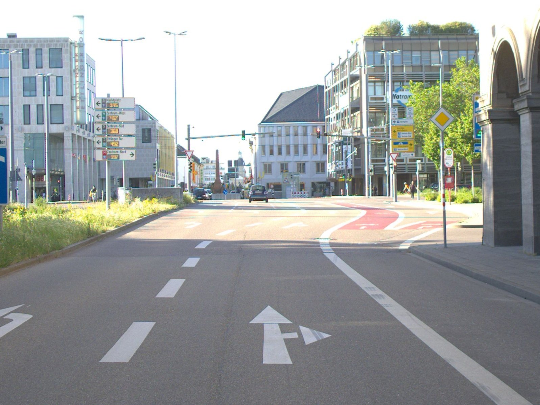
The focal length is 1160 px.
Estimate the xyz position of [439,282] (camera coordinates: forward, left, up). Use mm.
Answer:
(18605, -2729, -1288)

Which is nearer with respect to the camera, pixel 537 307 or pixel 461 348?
pixel 461 348

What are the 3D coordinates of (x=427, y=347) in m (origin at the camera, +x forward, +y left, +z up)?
(11.19, -1.53, -1.39)

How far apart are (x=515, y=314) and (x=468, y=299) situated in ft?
6.22

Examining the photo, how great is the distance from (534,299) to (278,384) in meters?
7.72

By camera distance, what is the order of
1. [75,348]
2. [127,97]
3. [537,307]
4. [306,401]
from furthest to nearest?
[127,97]
[537,307]
[75,348]
[306,401]

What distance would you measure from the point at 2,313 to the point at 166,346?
3.45 metres

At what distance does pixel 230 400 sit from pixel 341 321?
5.00 meters

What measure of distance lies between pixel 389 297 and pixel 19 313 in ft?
17.2

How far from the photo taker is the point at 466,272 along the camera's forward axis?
68.5 feet

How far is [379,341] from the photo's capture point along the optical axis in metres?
11.7

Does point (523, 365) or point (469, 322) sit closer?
point (523, 365)

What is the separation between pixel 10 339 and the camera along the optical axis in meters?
11.4

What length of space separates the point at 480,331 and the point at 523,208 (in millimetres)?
14037

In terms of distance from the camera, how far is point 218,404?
823 centimetres

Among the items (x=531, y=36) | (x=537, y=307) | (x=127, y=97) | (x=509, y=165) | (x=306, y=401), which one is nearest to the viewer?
(x=306, y=401)

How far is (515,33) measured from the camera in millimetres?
24285

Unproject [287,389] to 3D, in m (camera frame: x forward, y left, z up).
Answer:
(8.76, -0.13, -1.41)

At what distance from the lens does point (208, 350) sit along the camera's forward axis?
10845mm

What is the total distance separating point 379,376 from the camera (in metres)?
9.43

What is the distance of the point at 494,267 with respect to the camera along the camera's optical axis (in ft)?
65.8

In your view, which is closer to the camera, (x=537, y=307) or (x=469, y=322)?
(x=469, y=322)

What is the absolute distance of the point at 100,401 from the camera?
8.30m
